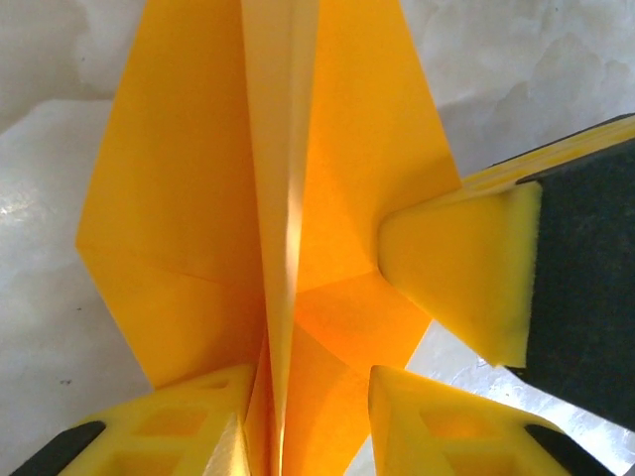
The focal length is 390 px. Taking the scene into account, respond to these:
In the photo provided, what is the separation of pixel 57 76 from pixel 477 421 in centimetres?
10.6

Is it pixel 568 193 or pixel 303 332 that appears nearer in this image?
pixel 568 193

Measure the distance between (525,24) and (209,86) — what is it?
4.68 inches

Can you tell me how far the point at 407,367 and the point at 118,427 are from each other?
0.103 meters

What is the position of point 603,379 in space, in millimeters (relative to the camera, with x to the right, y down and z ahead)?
(48, 23, 64)

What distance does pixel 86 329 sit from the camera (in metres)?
0.091

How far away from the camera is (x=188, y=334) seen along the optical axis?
0.320 feet

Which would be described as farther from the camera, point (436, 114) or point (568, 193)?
point (436, 114)

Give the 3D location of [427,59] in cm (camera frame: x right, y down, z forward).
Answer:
(3.6, -5.7, 12.2)

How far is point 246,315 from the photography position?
10.2 cm

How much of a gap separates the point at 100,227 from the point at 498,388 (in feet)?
0.541

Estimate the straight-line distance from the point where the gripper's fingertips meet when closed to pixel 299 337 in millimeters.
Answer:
18

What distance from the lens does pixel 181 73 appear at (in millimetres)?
89

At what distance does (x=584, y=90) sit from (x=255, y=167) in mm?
150

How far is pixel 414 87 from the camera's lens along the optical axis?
0.351ft

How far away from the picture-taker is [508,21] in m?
0.134

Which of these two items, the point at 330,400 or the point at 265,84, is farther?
the point at 330,400

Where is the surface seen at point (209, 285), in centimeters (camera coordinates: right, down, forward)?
(-2.5, 1.1, 9.8)

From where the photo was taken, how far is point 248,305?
10.2 centimetres

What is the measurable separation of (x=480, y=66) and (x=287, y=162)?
0.086 metres

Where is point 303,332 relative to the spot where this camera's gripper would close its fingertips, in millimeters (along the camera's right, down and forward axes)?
(-3, -9, 16)

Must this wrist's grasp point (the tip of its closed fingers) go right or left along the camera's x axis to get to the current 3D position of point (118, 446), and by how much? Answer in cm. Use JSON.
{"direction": "left", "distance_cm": 3.0}

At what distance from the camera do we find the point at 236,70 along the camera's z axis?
0.093m

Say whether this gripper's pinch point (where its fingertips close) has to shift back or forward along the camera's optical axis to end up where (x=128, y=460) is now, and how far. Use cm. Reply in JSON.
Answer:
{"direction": "back", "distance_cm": 3.4}

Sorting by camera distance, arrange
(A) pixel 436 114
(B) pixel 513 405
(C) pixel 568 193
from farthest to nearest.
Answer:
1. (B) pixel 513 405
2. (A) pixel 436 114
3. (C) pixel 568 193

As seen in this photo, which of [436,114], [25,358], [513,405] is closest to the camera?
[25,358]

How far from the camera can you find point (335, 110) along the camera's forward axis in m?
0.102
